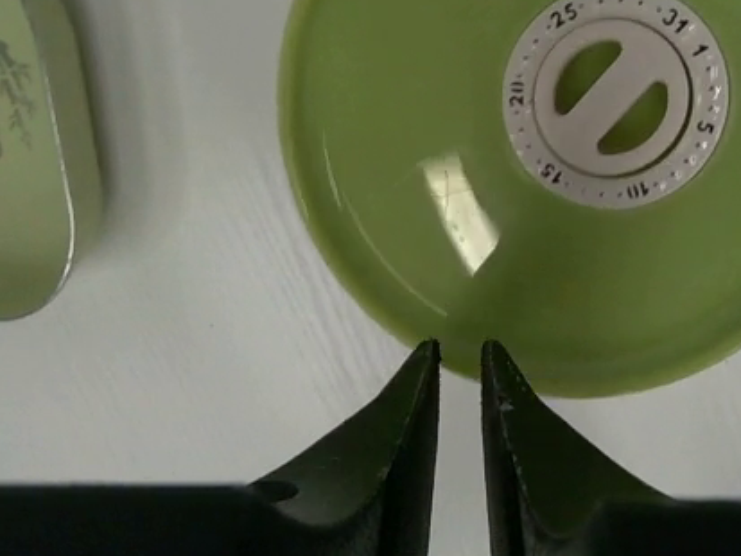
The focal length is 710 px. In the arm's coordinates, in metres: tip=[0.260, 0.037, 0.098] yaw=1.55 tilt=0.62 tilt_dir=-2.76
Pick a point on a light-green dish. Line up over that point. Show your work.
Light-green dish: pixel (0, 196)
Going straight down, the gripper lands at: (472, 325)
Gap right in the picture ≈ -0.212 m
Gap up in the picture ≈ 0.000 m
Picture right, in the arm's axes = (cos(yaw), sin(yaw)) = (cos(1.55), sin(1.55)) = (0.021, 1.000)
Picture up, in the arm's axes = (-sin(yaw), cos(yaw)) = (-1.000, 0.021)
Move = gap right · picture right + gap up · picture up = -0.212 · (0.021, 1.000) + 0.000 · (-1.000, 0.021) = (-0.004, -0.212) m
Target = tip + move = (0.260, 0.037) + (-0.004, -0.212) = (0.256, -0.175) m
Distance to move = √((-0.004)² + (-0.212)²) = 0.212 m
Lined up before the move (within 0.02 m)? 0.212 ≥ 0.02, so no
